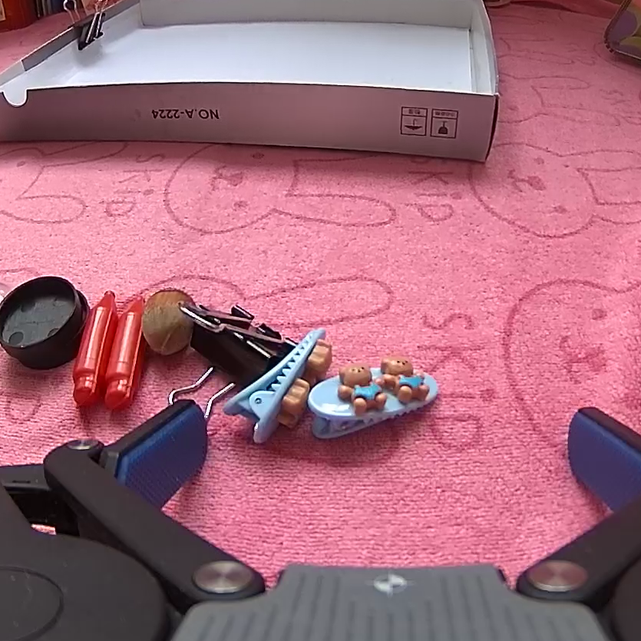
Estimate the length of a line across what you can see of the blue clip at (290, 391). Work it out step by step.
True span ≈ 1.4 cm
Endpoints: (272, 369), (304, 407)
Apparent span = √((304 - 272)² + (407 - 369)²) = 50 px
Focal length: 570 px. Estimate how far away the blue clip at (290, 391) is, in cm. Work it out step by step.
Distance = focal length × true span / apparent span = 570 × 1.4 / 50 = 16.0 cm
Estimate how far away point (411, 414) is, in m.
0.164
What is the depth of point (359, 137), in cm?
26.9
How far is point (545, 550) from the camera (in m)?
0.132
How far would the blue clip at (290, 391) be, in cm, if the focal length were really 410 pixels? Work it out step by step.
Distance = focal length × true span / apparent span = 410 × 1.4 / 50 = 11.5 cm
